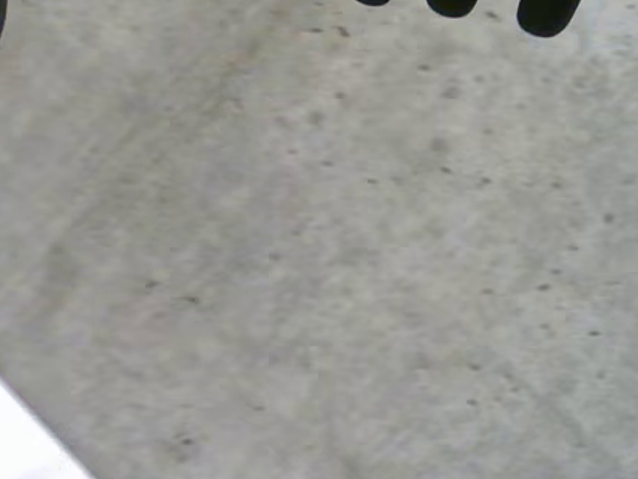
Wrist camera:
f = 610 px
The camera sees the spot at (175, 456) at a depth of 51 cm.
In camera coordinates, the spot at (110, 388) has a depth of 51 cm.
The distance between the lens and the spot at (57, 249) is 52 cm.
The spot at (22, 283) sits 52 cm from the camera.
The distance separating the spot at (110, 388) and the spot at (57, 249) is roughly 13 cm.
